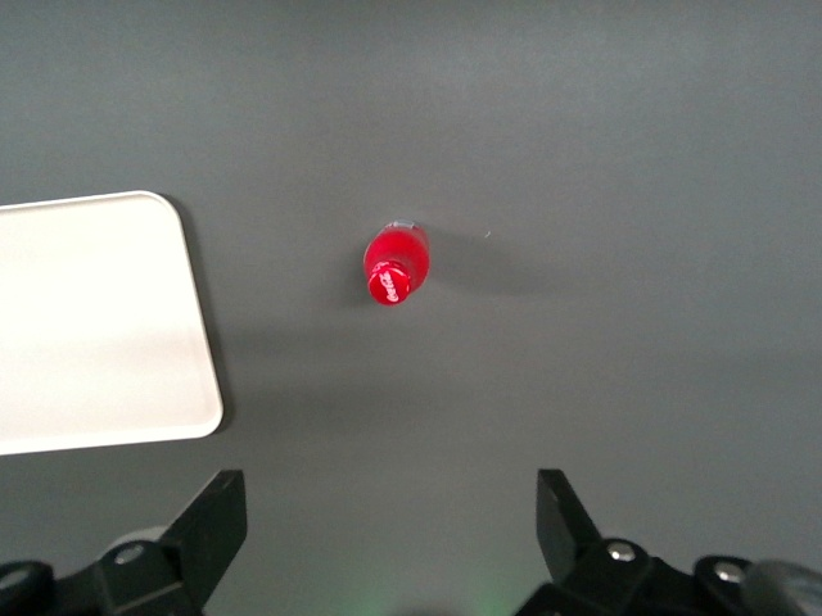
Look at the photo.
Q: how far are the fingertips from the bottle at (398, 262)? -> The gap from the gripper tips to the bottle at (398, 262) is around 7.5 in.
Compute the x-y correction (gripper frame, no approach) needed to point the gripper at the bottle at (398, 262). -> The in-plane displacement from the gripper axis to the bottle at (398, 262) amounts to 0.1 in to the left and 2.4 in up.
